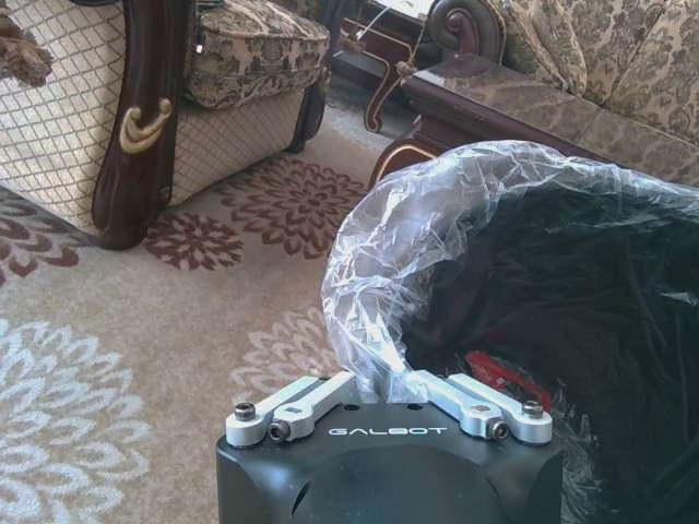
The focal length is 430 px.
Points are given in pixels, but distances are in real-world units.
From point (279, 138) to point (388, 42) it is 80.4 cm.
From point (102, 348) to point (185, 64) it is 51.0 cm.
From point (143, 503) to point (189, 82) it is 70.1 cm.
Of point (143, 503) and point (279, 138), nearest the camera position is point (143, 503).
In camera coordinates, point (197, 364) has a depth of 72.1 cm.
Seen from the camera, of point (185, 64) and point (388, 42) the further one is point (388, 42).
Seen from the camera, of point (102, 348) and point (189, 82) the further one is point (189, 82).
